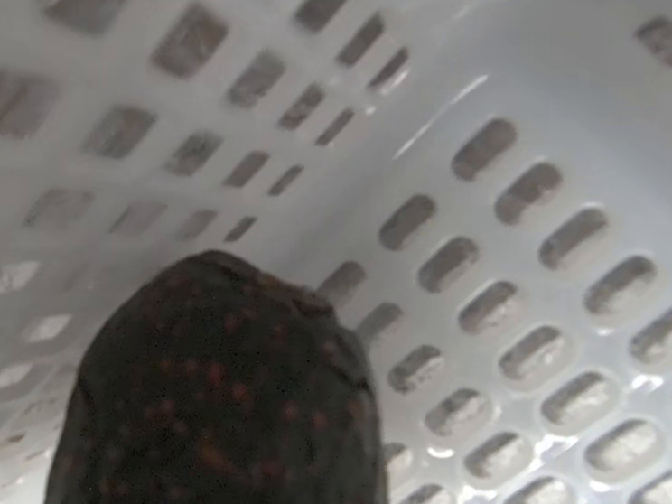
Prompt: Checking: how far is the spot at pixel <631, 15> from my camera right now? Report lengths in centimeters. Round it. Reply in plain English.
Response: Seen from the camera, the spot at pixel <631, 15> lies at a depth of 9 cm.

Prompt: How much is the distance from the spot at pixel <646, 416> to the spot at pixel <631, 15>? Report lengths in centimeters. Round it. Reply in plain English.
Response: Taking depth into account, the spot at pixel <646, 416> and the spot at pixel <631, 15> are 6 cm apart.

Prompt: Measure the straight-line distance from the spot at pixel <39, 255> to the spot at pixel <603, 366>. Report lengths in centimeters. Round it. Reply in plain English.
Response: The spot at pixel <39, 255> and the spot at pixel <603, 366> sit about 9 cm from each other.

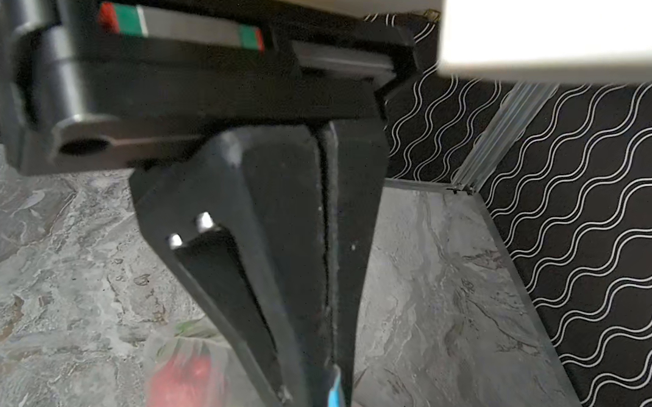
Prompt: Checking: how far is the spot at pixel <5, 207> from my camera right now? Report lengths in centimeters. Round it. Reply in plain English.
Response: Seen from the camera, the spot at pixel <5, 207> lies at a depth of 45 cm.

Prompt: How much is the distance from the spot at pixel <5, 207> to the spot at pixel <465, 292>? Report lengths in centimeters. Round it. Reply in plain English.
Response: Taking depth into account, the spot at pixel <5, 207> and the spot at pixel <465, 292> are 56 cm apart.

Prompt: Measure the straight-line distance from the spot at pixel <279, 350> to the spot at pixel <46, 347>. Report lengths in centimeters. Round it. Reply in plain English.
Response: The spot at pixel <279, 350> and the spot at pixel <46, 347> sit about 38 cm from each other.

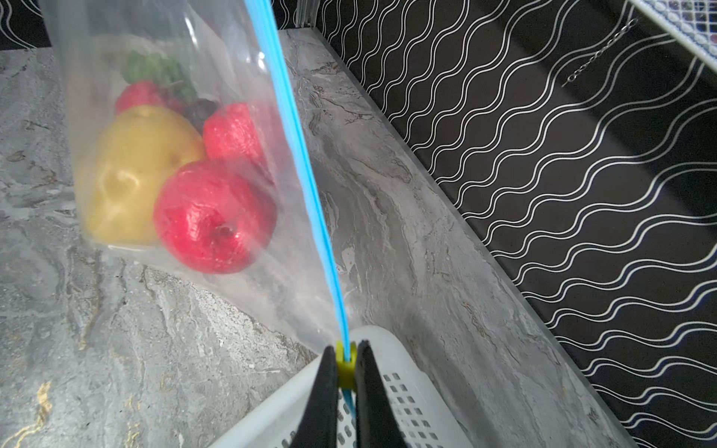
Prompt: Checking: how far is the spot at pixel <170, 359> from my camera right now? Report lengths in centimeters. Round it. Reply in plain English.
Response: Seen from the camera, the spot at pixel <170, 359> lies at a depth of 25 cm.

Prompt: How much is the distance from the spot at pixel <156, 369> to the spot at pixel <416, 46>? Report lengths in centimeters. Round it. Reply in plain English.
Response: Taking depth into account, the spot at pixel <156, 369> and the spot at pixel <416, 46> are 56 cm apart.

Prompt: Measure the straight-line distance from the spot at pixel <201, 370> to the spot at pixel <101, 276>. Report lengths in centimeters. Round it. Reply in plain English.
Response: The spot at pixel <201, 370> and the spot at pixel <101, 276> sit about 14 cm from each other.

